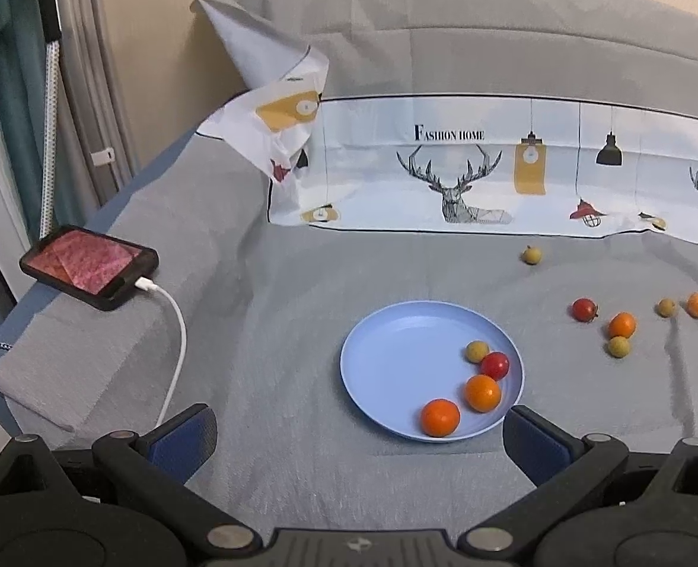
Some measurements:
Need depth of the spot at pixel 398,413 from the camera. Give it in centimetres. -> Close to 42.4 centimetres.
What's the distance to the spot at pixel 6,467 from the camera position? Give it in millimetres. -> Depth: 65 millimetres.
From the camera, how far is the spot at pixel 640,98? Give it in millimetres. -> 646 millimetres, roughly.
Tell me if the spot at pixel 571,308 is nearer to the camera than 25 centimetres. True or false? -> False.
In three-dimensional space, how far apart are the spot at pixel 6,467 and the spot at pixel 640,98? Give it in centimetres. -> My estimate is 93.5 centimetres.
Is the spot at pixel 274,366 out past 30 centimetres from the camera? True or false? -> True.
